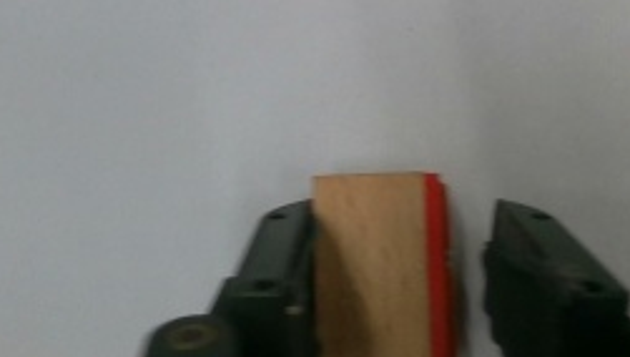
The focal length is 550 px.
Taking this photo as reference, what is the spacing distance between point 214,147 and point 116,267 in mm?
32

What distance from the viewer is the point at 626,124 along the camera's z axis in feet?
0.364

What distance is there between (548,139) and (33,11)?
116mm

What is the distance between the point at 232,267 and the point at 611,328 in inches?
2.81

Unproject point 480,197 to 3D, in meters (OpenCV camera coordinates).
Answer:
(0.034, 0.004, 0.110)

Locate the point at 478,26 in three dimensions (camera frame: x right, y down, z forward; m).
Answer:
(0.035, -0.033, 0.118)

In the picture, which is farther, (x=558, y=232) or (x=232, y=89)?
(x=232, y=89)

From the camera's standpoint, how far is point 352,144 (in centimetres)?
11.5

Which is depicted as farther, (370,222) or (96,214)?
(96,214)

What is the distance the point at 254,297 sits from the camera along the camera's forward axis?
0.225ft

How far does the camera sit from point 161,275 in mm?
113

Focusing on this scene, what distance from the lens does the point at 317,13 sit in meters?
0.122

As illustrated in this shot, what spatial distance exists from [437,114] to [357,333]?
0.172 ft

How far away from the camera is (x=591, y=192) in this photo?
0.108m

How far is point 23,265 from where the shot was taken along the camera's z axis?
0.379ft

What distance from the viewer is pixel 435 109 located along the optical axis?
0.115m

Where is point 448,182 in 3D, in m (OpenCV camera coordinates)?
(0.028, 0.001, 0.111)

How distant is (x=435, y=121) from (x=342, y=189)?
1.42 inches

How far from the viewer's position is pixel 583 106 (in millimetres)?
112
